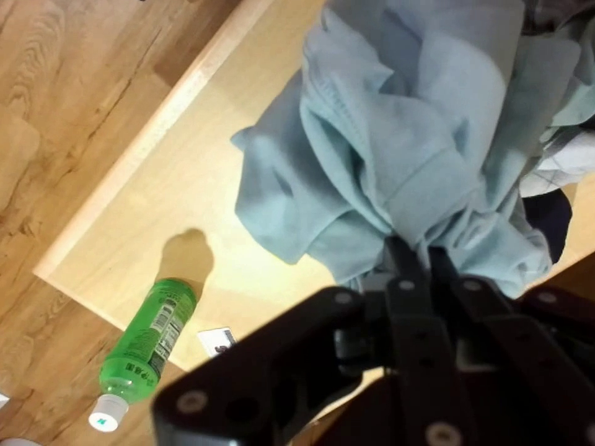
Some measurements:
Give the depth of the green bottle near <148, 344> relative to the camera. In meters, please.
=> approximately 0.551 m
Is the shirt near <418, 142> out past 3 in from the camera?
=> yes
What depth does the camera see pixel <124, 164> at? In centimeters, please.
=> approximately 57.1 cm
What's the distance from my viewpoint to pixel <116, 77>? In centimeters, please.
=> approximately 111.2 cm
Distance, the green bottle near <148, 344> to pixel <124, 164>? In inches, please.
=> approximately 8.6 in
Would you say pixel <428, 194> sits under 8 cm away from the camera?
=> no
